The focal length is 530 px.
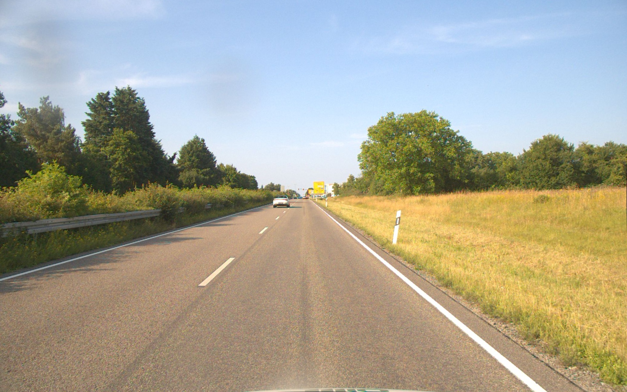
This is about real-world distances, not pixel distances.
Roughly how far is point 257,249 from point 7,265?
6.24 metres

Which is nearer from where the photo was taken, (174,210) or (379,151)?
(174,210)

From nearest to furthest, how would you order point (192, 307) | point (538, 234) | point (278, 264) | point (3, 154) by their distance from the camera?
point (192, 307)
point (278, 264)
point (538, 234)
point (3, 154)

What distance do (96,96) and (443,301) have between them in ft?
259

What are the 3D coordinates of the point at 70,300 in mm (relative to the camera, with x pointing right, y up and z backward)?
(-3601, -1482, -7639)

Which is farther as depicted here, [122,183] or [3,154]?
[122,183]

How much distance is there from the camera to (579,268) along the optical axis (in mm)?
11491

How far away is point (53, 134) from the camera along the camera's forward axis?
55.1m

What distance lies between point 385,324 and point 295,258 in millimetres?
6550

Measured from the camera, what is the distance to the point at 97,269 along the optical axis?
35.2 ft

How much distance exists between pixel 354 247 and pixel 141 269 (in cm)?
678

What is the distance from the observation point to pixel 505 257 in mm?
13630

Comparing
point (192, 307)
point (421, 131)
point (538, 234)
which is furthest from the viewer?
point (421, 131)

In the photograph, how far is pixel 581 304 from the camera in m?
7.14

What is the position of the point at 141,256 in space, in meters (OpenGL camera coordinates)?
(-4.34, -1.48, -12.95)

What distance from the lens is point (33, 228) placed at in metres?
12.9

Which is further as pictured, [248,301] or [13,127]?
[13,127]

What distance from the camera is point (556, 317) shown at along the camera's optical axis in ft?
20.9

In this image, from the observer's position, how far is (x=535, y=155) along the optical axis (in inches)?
2526

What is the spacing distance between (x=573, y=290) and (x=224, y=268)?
6.53 m

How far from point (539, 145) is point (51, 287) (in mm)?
62961

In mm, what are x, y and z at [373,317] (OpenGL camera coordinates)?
(683, -1486, -6630)

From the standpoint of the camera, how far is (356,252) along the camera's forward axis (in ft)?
46.4
